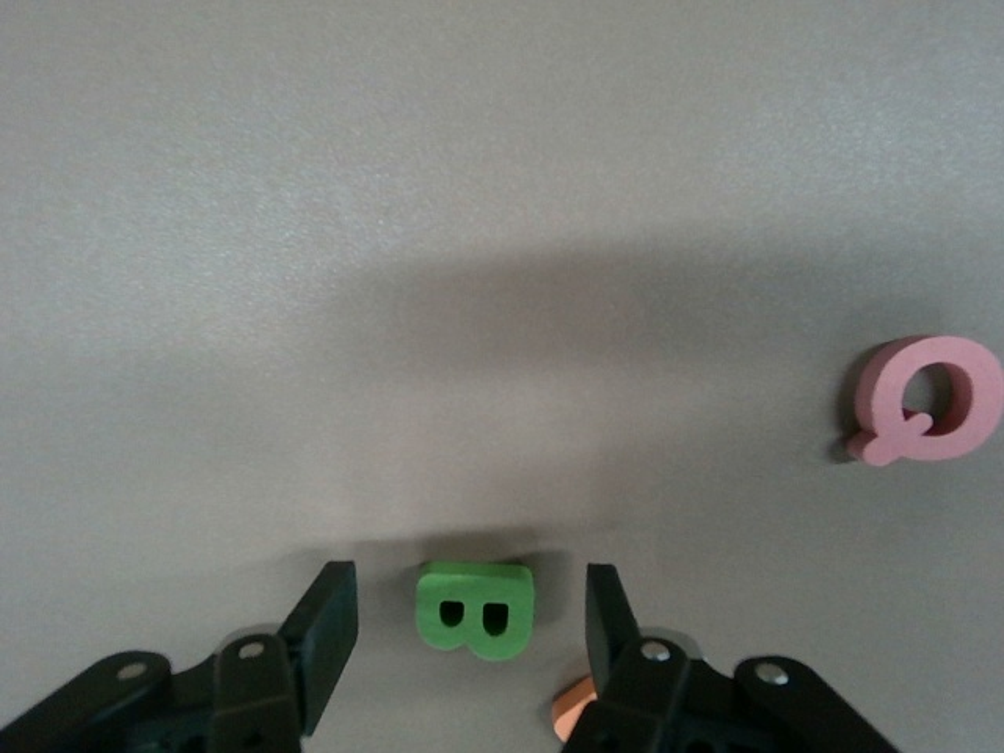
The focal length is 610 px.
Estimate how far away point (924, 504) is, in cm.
16.5
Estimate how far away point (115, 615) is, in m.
0.168
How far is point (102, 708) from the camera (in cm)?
9.5
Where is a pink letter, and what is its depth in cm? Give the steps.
Pixel: (894, 435)
Endpoints: (925, 336), (925, 460)
Size in pixels = 460 - 336 = 124 px
Real size: about 3.2 cm
Distance = focal length * real size / size in pixels = 610 * 3.2 / 124 = 15.7 cm
